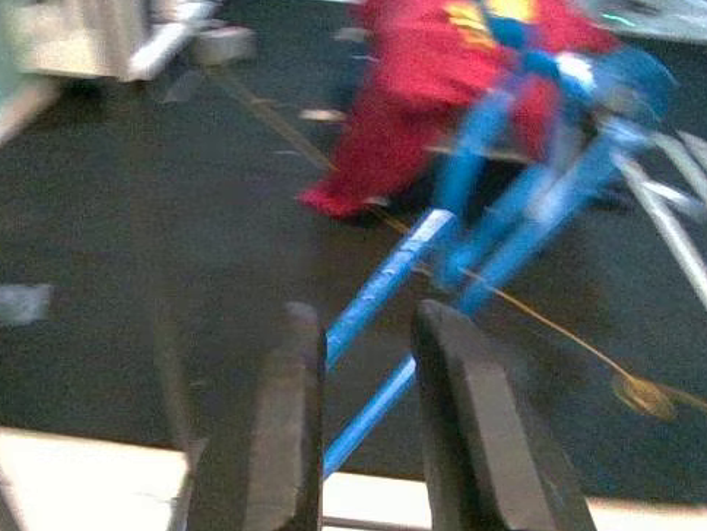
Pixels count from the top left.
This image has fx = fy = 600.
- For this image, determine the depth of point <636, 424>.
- 3.7 feet
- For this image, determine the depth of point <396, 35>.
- 4.2 feet
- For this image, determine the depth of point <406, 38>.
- 4.2 feet
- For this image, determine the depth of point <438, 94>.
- 4.0 feet
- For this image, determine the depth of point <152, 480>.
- 3.1 feet
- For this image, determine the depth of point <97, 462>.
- 3.1 feet
